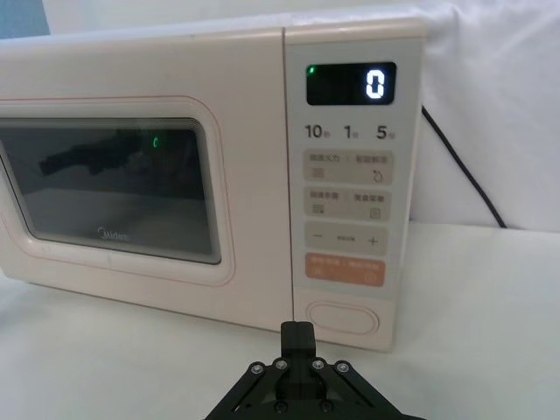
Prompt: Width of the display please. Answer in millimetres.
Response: 24 millimetres

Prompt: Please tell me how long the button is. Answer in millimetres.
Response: 59 millimetres

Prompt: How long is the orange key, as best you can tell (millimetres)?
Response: 59 millimetres

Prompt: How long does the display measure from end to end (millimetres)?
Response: 53 millimetres

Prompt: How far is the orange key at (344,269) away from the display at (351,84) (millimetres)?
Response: 131 millimetres

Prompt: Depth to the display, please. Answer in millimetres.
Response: 206 millimetres

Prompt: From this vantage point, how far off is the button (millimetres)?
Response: 278 millimetres

